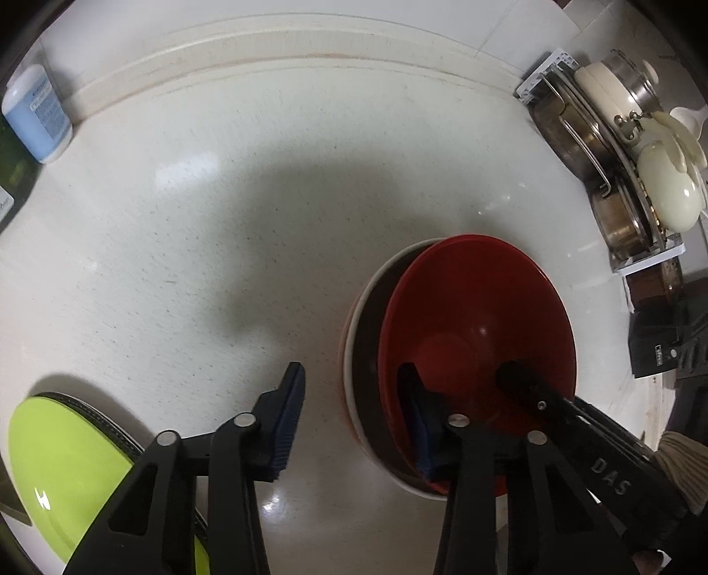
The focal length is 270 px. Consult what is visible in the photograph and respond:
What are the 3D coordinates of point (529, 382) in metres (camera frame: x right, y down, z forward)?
(0.091, 0.042, 0.113)

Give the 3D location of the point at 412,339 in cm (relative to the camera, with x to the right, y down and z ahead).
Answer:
(3.2, 2.0, 13.7)

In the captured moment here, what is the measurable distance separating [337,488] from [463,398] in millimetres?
97

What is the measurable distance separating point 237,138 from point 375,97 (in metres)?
0.150

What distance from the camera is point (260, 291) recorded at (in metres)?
0.160

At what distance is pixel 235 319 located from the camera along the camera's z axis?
0.152m

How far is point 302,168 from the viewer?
0.185 m

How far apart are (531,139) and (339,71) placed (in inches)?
12.24

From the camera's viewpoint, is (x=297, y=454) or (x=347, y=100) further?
(x=347, y=100)

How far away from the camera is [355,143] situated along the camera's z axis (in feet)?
0.665

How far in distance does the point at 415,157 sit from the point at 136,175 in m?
0.241

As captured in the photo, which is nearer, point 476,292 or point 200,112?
point 476,292

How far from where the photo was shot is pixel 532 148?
0.295m

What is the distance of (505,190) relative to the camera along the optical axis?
24.2 cm

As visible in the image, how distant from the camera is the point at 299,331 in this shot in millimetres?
161

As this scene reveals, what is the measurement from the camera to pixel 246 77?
0.194 meters

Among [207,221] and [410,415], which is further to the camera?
[207,221]
